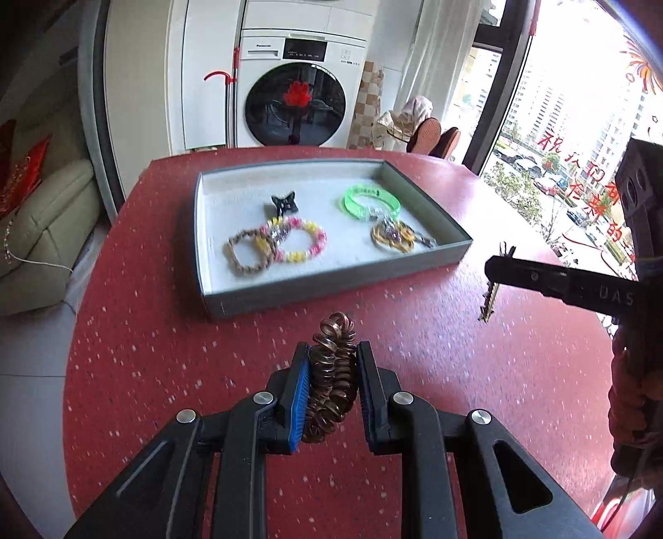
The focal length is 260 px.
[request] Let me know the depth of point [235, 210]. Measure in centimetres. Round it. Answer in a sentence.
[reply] Relative to the camera, point [235, 210] sits at a depth of 29 centimetres.
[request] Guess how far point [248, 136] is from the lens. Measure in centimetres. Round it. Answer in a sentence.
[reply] From where the picture was taken, point [248, 136] is about 106 centimetres away.
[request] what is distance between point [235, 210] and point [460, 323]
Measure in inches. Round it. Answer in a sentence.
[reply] Point [460, 323] lies at a distance from point [235, 210] of about 11 inches.
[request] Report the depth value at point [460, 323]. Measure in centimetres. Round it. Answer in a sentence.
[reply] In camera coordinates, point [460, 323] has a depth of 23 centimetres.
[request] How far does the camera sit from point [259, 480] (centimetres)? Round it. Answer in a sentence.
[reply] The distance from the camera to point [259, 480] is 5 centimetres.
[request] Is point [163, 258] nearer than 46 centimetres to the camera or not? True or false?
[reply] True
